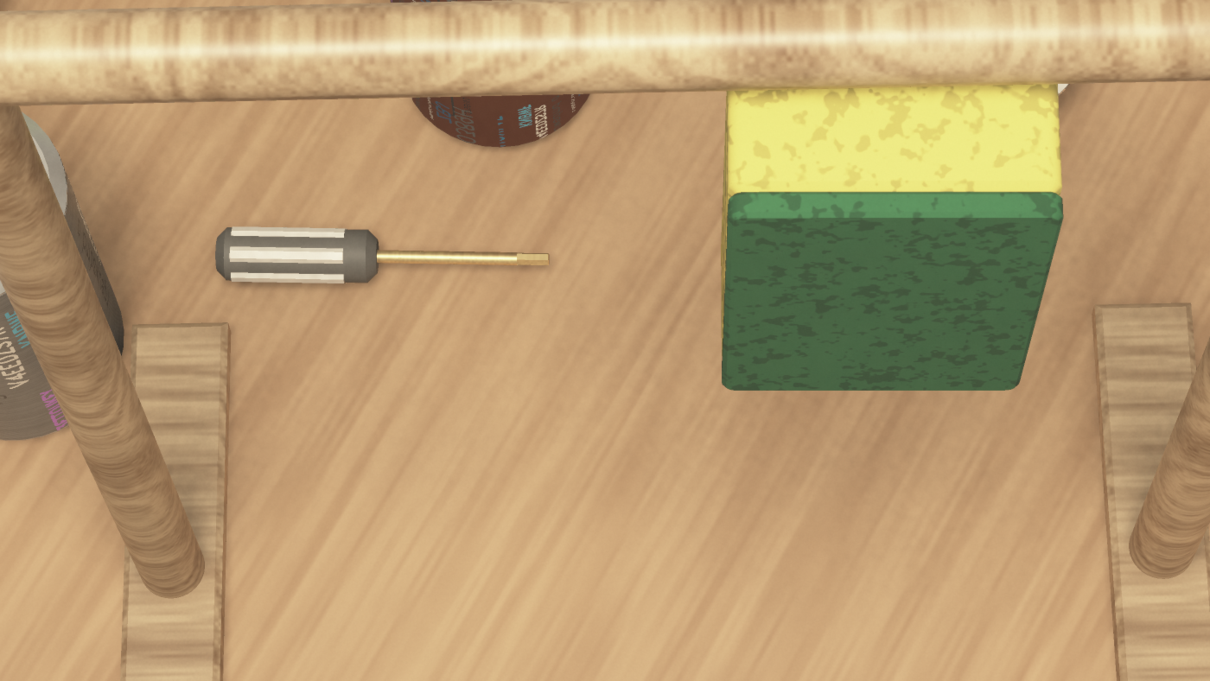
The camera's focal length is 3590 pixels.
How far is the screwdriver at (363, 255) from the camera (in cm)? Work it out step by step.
Real size ≈ 10.4 cm
Edges: (215, 253), (548, 259)
Size in the image = √((548 − 215)² + (259 − 253)²) = 333 px
Distance = focal length × real size ÷ size in the image = 3590 × 10.4 ÷ 333 = 112.1 cm
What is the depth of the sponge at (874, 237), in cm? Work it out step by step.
Real size ≈ 7.1 cm
Edges: (722, 237), (1057, 237)
Size in the image = 1057 − 722 = 335 px
Distance = focal length × real size ÷ size in the image = 3590 × 7.1 ÷ 335 = 76.1 cm
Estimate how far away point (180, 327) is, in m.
1.12
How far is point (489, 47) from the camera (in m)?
0.74
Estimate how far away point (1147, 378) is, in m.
1.11
